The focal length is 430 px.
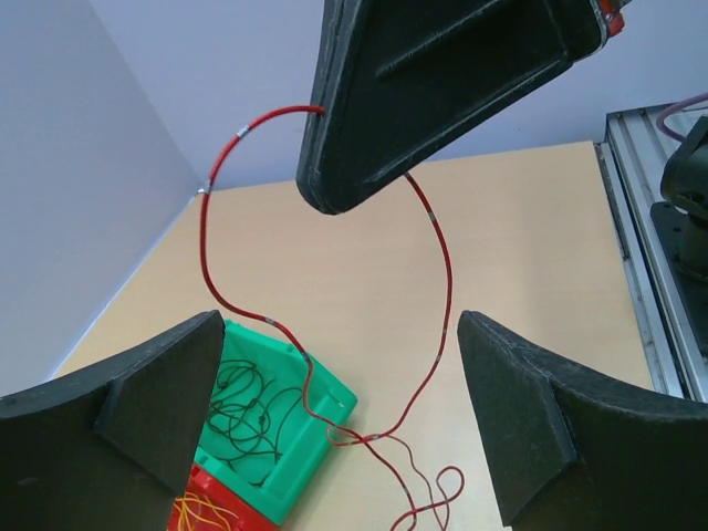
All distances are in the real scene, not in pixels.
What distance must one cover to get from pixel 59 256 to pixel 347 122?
2.183 feet

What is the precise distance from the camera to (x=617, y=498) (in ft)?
0.209

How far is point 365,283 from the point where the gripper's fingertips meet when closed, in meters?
0.388

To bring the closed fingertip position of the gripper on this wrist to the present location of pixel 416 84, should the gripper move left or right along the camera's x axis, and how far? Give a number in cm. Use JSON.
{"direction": "right", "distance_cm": 2.1}

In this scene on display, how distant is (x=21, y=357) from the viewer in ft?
1.860

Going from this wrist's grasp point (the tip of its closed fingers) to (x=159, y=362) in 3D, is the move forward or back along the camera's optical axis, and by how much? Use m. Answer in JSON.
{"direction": "back", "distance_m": 0.046}

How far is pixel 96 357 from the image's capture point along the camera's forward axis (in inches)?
23.16

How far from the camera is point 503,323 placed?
436 mm

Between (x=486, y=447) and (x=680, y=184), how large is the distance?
0.332m

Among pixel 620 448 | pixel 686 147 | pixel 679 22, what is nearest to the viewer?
pixel 620 448

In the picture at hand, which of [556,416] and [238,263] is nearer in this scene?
[556,416]

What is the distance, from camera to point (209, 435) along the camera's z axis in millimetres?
443

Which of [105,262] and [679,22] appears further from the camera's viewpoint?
[105,262]

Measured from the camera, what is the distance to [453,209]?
0.592 m

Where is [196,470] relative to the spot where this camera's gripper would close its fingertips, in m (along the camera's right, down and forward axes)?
(-0.119, 0.138, 0.183)

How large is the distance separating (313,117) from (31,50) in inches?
27.20

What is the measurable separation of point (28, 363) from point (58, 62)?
0.428 metres

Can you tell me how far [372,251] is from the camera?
0.578 m

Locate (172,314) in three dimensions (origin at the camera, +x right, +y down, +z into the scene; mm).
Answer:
(-261, 61, 608)

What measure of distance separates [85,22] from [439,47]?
2.527 feet

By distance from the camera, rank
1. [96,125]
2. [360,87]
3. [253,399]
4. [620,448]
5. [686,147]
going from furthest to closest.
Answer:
[96,125], [253,399], [686,147], [360,87], [620,448]

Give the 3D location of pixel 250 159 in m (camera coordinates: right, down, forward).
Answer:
(-0.200, -0.209, 0.809)

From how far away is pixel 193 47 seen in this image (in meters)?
0.678

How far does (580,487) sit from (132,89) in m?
0.863

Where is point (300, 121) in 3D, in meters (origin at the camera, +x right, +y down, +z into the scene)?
(-0.096, -0.253, 0.727)

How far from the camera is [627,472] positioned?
0.059 meters

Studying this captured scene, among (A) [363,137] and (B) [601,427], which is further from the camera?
(A) [363,137]
